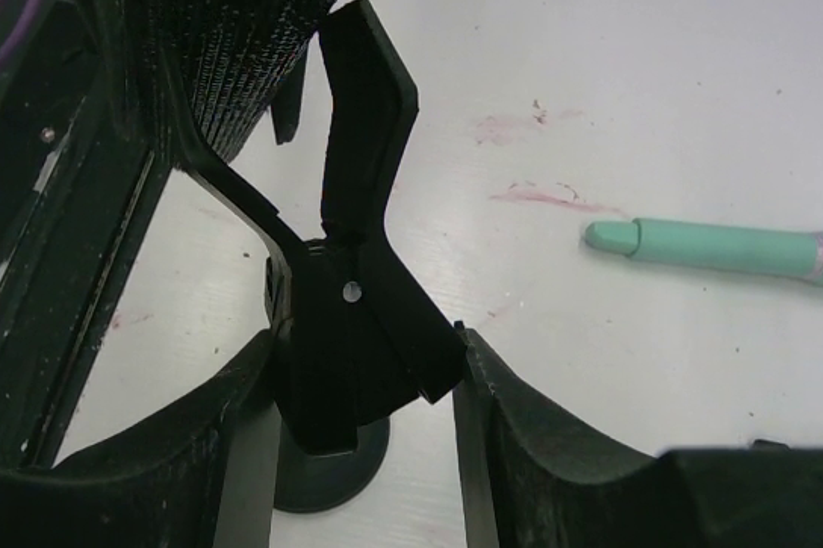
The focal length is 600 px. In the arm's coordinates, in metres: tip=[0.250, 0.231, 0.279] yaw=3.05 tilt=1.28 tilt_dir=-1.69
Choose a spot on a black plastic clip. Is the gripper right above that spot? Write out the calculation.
Black plastic clip: pixel (354, 309)
Going straight down, the gripper lands at: (371, 345)
Offset right in the picture ≈ -0.004 m
Offset up in the picture ≈ 0.002 m
Picture right, in the arm's axes = (cos(yaw), sin(yaw)) = (cos(3.05), sin(3.05)) = (-0.996, 0.091)
Picture up, in the arm's axes = (-sin(yaw), cos(yaw)) = (-0.091, -0.996)
Move = offset right · picture right + offset up · picture up = -0.004 · (-0.996, 0.091) + 0.002 · (-0.091, -0.996) = (0.004, -0.002) m
Target = tip + move = (0.250, 0.231) + (0.004, -0.002) = (0.254, 0.229) m
Length of the move = √(0.004² + (-0.002)²) = 0.004 m
Lined up (within 0.02 m)? 0.004 < 0.02, so yes
